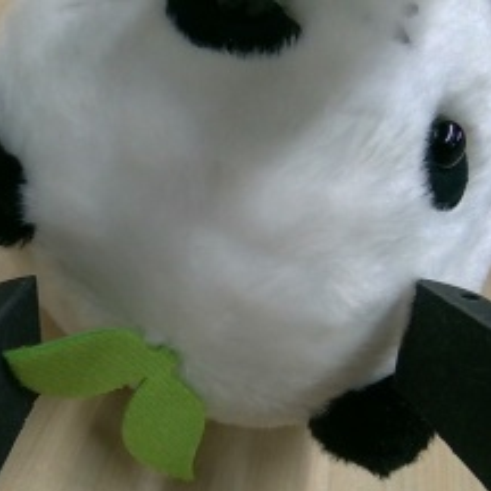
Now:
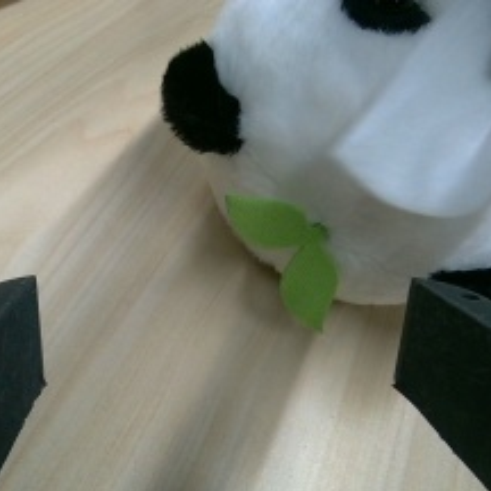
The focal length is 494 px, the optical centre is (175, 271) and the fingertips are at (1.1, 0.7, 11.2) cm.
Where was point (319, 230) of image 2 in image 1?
[166, 355]
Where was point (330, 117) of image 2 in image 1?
[159, 192]
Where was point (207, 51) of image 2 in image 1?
out of view
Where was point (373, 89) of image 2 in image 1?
[220, 148]
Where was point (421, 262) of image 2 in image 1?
[317, 389]
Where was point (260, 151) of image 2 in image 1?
[60, 243]
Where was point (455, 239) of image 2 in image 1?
[362, 363]
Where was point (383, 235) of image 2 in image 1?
[259, 365]
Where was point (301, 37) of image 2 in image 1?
[105, 59]
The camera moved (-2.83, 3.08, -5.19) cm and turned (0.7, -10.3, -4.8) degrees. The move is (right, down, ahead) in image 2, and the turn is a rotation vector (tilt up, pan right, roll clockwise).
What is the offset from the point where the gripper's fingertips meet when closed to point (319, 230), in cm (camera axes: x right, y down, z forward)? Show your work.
Same point in image 1: (166, 355)
Lens distortion: small
Corrected for the turn = (166, 355) rotated by (-0.7, 10.3, 4.8) degrees = (248, 365)
Disparity in y = 365 − 230 = 135 px
Pixels from centre = 365 − 271 = 94 px
Depth = (focal length × move down − pixels from centre × move ahead) ÷ disparity = (494 × 3.08 − 94 × (-5.19)) ÷ 135 = (1521.52 − (-487.86)) ÷ 135 = 2009.38 ÷ 135 = 14.9 cm
Right of the camera = (x − centre x) × depth ÷ focal length = (319 − 175) × 14.9 ÷ 494 = 4.3 cm
Down from the camera = (y − centre y) × depth ÷ focal length = (230 − 271) × 14.9 ÷ 494 = -1.2 cm
From the fingertips = (right, down, depth) − fingertips = (4.3, -1.2, 14.9) − (1.1, 0.7, 11.2) = (3.2, -1.9, 3.7) cm
Between the fingers? no
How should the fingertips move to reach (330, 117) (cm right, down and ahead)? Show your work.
Same point in image 1: (159, 192)
Lens distortion: small
Corrected for the turn = (159, 192) rotated by (-0.7, 10.3, 4.8) degrees = (255, 200)
Disparity in y = 200 − 117 = 83 px
Pixels from centre = 200 − 271 = -71 px
Depth = (focal length × move down − pixels from centre × move ahead) ÷ disparity = (494 × 3.08 − (-71) × (-5.19)) ÷ 83 = (1521.52 − 368.49) ÷ 83 = 1153.03 ÷ 83 = 13.9 cm
Right of the camera = (x − centre x) × depth ÷ focal length = (330 − 175) × 13.9 ÷ 494 = 4.4 cm
Down from the camera = (y − centre y) × depth ÷ focal length = (117 − 271) × 13.9 ÷ 494 = -4.3 cm
From the fingertips = (right, down, depth) − fingertips = (4.4, -4.3, 13.9) − (1.1, 0.7, 11.2) = (3.3, -5.0, 2.7) cm
Between the fingers? no
